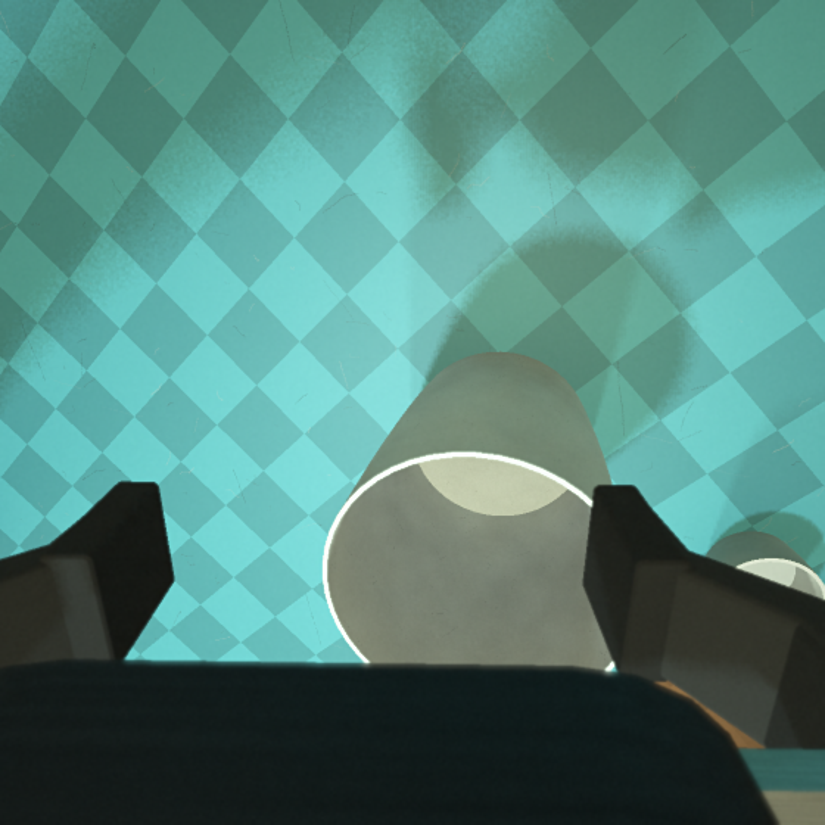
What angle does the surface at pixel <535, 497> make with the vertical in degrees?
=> 90
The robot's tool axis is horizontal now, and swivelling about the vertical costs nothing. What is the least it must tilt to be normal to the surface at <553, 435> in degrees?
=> 1
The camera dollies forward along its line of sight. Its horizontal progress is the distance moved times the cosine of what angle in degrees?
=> 66
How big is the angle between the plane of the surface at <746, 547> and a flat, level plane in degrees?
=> 84
